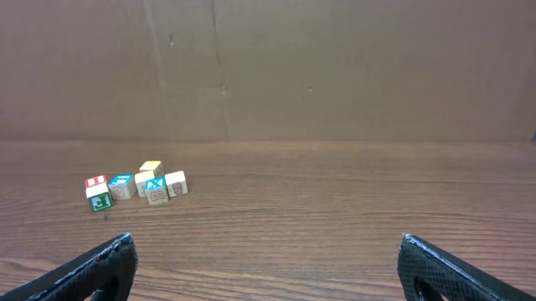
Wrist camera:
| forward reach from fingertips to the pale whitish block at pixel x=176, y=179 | 31.1 cm |
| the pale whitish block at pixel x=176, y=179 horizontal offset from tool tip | 14.8 cm to the left |
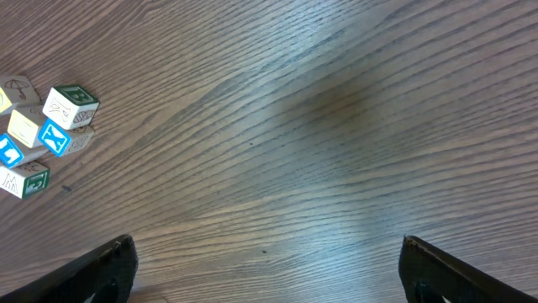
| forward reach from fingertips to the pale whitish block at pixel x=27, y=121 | 18.1 cm |
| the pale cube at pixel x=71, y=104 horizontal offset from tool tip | 18.3 cm to the left |
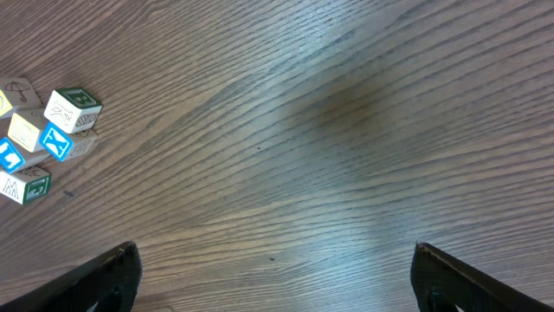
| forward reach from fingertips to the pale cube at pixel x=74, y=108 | 17.4 cm |
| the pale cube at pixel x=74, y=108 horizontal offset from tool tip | 18.3 cm to the left |
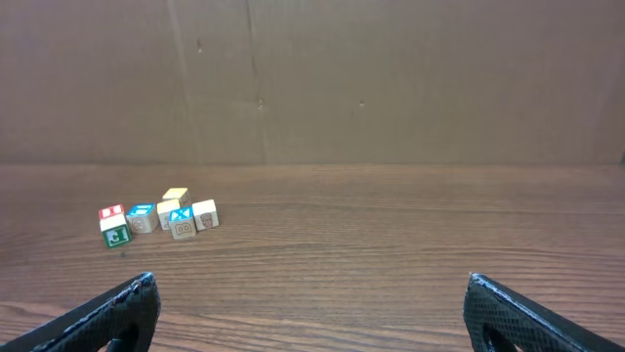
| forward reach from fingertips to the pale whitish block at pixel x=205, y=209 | 31.1 cm |
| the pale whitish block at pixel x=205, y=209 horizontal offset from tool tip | 14.8 cm to the left |
